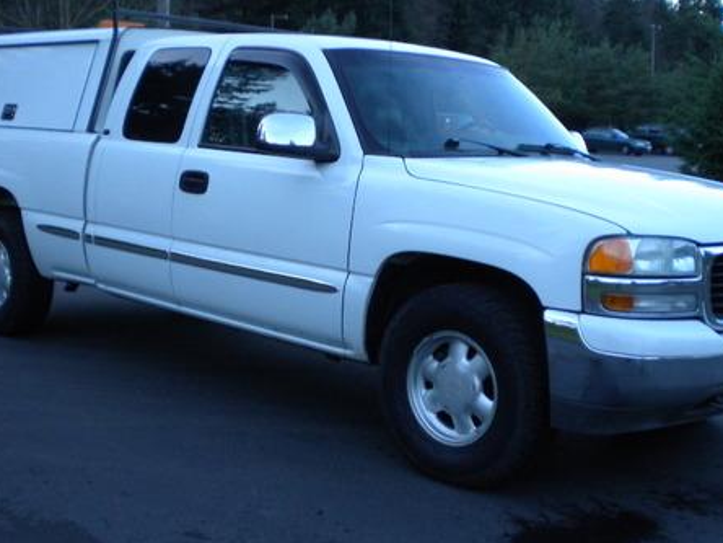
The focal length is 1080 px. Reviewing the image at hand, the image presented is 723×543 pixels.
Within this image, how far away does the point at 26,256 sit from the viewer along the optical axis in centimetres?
713

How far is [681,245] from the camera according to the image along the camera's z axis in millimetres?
4276

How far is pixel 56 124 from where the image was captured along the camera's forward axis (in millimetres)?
6842

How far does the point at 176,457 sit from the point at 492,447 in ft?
4.92

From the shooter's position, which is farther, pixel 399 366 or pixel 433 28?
pixel 433 28

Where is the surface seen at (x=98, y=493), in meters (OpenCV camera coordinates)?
(-1.11, 0.93, 4.57)

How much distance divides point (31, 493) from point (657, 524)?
2.60m

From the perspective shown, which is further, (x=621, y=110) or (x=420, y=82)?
(x=621, y=110)

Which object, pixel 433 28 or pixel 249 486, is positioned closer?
pixel 249 486

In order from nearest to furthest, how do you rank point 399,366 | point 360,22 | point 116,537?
point 116,537 → point 399,366 → point 360,22

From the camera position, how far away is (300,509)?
4.49 metres

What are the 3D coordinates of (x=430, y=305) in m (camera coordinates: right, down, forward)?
(0.30, 0.15, 4.74)

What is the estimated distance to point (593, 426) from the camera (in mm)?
4299

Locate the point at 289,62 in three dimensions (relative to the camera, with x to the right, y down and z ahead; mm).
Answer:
(-370, -1065, 5491)

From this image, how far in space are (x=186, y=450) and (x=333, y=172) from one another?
150 cm

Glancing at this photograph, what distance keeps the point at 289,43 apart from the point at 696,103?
68.4ft

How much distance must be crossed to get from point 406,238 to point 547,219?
2.27 ft

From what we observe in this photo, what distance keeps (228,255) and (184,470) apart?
3.87ft

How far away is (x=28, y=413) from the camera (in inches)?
224

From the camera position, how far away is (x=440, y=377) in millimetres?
4795

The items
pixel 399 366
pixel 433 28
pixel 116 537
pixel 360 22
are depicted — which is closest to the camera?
pixel 116 537

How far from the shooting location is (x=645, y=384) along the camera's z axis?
4181mm

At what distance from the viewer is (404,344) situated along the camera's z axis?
4.85 meters
